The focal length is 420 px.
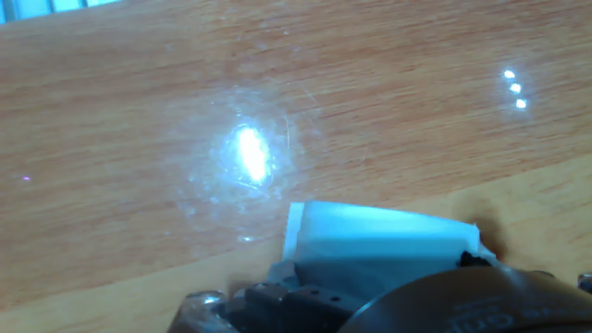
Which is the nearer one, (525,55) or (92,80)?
(92,80)

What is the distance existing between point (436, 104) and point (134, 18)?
8.02 inches

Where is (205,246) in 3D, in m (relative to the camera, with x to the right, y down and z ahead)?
(-0.061, 0.049, 0.264)

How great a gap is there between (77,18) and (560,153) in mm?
329

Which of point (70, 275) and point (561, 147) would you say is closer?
point (70, 275)

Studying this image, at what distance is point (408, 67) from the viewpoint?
11.08 inches

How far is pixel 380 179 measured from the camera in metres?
0.275

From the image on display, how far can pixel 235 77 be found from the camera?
27.1 centimetres

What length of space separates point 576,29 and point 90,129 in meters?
0.335

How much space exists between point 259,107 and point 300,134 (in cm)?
3.2

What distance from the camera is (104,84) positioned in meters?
0.264

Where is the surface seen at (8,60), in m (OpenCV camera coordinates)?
(-0.182, -0.067, 0.259)

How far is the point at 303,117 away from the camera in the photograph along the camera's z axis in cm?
27.3

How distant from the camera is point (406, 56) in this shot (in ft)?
0.925

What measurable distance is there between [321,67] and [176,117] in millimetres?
100

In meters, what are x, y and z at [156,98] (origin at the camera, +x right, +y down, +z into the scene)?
(-0.092, -0.045, 0.266)

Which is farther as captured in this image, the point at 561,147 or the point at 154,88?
the point at 561,147

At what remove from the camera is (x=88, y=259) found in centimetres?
25.8

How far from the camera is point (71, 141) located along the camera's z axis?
10.24 inches

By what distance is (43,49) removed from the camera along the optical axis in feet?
0.858

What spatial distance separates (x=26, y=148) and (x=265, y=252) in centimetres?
16.0
